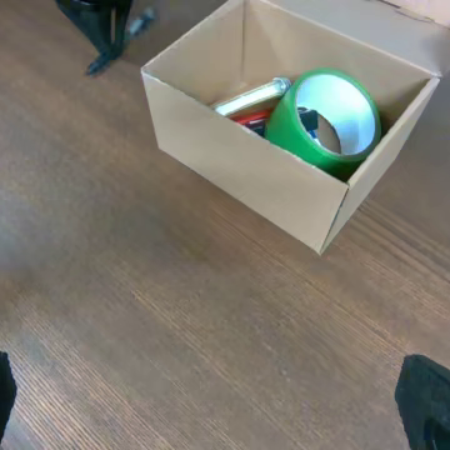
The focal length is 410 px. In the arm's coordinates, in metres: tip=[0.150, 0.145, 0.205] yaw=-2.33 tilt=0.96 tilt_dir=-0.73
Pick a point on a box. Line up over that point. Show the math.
Box: pixel (394, 44)
Spot straight below the gripper: (219, 431)
Error right in the image ≈ 0.150 m
Error up in the image ≈ 0.283 m
Image right, in the arm's axes = (cos(yaw), sin(yaw)) = (cos(-2.33), sin(-2.33)) = (-0.688, -0.725)
Image up, in the arm's axes = (-sin(yaw), cos(yaw)) = (0.725, -0.688)
Move = error right · image right + error up · image up = 0.150 · (-0.688, -0.725) + 0.283 · (0.725, -0.688) = (0.102, -0.303) m
Goal = tip + move = (0.150, 0.145) + (0.102, -0.303) = (0.252, -0.158) m
Distance to move = √(0.102² + (-0.303)²) = 0.320 m
Already lined up (within 0.02 m)? 0.320 ≥ 0.02, so no
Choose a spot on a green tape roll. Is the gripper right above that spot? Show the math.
Green tape roll: pixel (325, 91)
Spot straight below the gripper: (219, 431)
Error right in the image ≈ 0.100 m
Error up in the image ≈ 0.273 m
Image right, in the arm's axes = (cos(yaw), sin(yaw)) = (cos(-2.33), sin(-2.33)) = (-0.688, -0.725)
Image up, in the arm's axes = (-sin(yaw), cos(yaw)) = (0.725, -0.688)
Move = error right · image right + error up · image up = 0.100 · (-0.688, -0.725) + 0.273 · (0.725, -0.688) = (0.129, -0.260) m
Goal = tip + move = (0.150, 0.145) + (0.129, -0.260) = (0.279, -0.115) m
Distance to move = √(0.129² + (-0.260)²) = 0.290 m
Lined up (within 0.02 m)? 0.290 ≥ 0.02, so no
